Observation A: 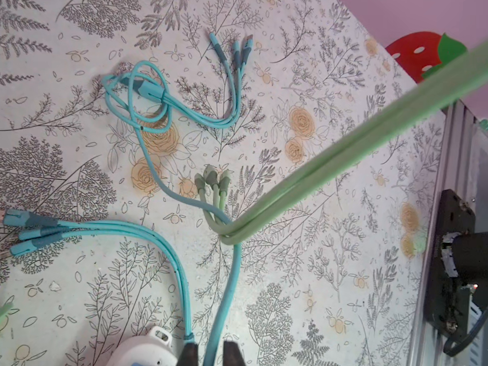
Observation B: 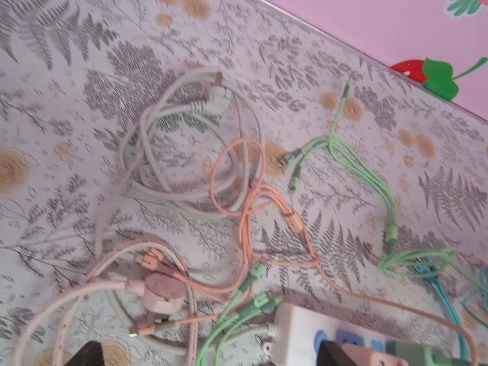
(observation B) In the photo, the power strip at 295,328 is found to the right of the gripper.
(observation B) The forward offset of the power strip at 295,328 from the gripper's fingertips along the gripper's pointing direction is 11.7cm.
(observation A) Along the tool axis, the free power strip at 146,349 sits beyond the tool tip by 6.6cm.
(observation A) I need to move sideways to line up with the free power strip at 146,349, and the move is 4.3cm to the left.
